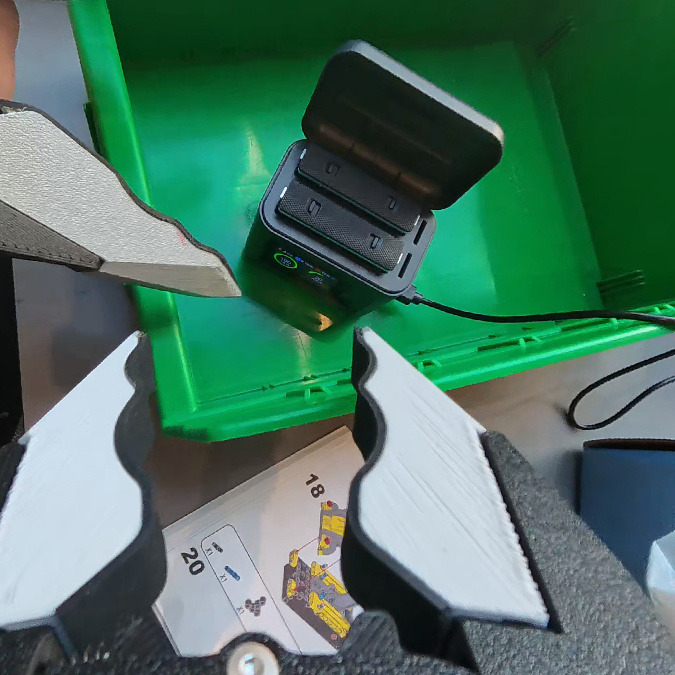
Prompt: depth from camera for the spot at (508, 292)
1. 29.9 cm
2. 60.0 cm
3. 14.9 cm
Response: 1

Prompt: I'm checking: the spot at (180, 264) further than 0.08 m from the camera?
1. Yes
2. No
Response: 1

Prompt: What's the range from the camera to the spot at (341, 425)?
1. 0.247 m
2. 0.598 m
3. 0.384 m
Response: 1

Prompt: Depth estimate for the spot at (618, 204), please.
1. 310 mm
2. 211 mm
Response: 1

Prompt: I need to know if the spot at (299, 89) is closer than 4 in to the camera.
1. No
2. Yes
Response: 1

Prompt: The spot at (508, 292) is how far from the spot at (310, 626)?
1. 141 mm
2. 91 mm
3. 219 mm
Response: 3

